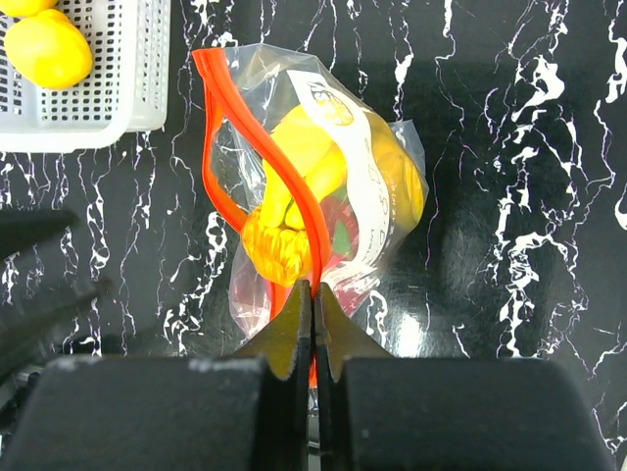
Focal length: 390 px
Can you tell how far the spot at column 170, row 193 is from the camera?
about 0.432 m
So how far away from us is the spot at column 611, row 159 in this picture?
about 0.322 m
Does the spot at column 178, row 450 or the spot at column 83, row 197 sit farther from the camera?
the spot at column 83, row 197
Distance from camera to the spot at column 404, row 247: does it exceed 0.3 m? Return a boolean.
true
Quick one: depth of the spot at column 297, row 301?
about 0.120 m
please estimate depth for the spot at column 40, row 54
about 0.390 m
